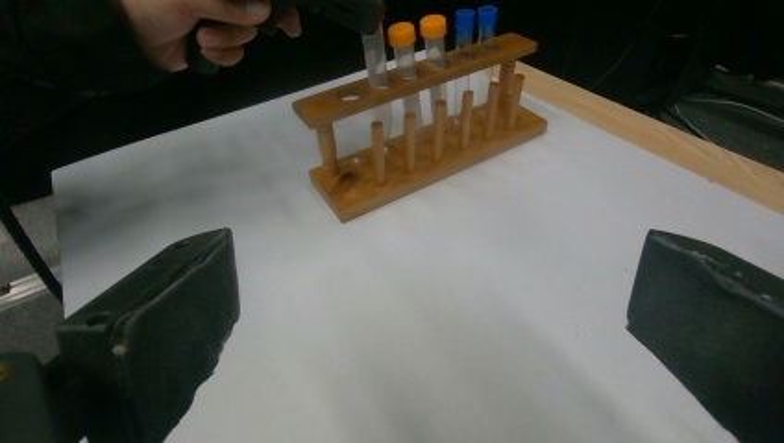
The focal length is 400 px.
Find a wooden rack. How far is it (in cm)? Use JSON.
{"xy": [361, 179], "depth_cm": 35.7}
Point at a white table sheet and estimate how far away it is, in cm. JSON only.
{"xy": [428, 331], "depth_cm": 26.4}
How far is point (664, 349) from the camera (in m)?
0.078
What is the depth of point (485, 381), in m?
0.239
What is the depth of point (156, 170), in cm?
40.5
